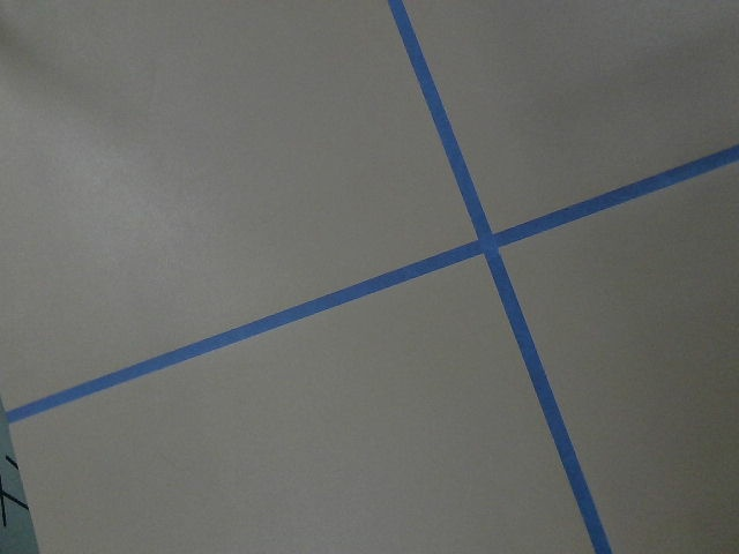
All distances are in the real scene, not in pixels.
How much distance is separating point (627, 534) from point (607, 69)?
0.996 feet

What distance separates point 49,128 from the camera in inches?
17.02

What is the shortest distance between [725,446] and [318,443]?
262 mm

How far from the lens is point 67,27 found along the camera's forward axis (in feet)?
1.431

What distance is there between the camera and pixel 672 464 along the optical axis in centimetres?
33.7

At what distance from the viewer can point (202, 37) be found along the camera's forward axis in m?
0.414

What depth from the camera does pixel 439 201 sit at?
0.373 meters

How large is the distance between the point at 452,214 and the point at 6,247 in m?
0.355

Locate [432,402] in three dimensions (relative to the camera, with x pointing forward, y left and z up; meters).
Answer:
(0.365, -0.042, -0.083)

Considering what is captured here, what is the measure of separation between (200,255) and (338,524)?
0.217 m

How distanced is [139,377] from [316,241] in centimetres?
17.0

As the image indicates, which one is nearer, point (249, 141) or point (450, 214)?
point (450, 214)

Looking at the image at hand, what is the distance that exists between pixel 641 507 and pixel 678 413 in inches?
2.50

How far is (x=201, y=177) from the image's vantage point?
1.332 ft

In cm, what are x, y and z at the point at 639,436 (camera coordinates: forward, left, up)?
(34.1, -17.1, -10.0)

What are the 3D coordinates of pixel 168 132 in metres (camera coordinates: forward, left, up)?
(0.413, 0.155, 0.114)

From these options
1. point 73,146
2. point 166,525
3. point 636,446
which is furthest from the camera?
point 73,146

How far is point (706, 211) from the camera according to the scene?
1.126 feet

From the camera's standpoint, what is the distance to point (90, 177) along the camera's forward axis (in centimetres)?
42.2

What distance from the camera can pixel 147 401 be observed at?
15.79 inches

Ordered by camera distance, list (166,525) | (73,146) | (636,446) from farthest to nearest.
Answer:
(73,146) → (166,525) → (636,446)

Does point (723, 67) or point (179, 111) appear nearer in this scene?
point (723, 67)

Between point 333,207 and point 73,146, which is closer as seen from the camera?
point 333,207
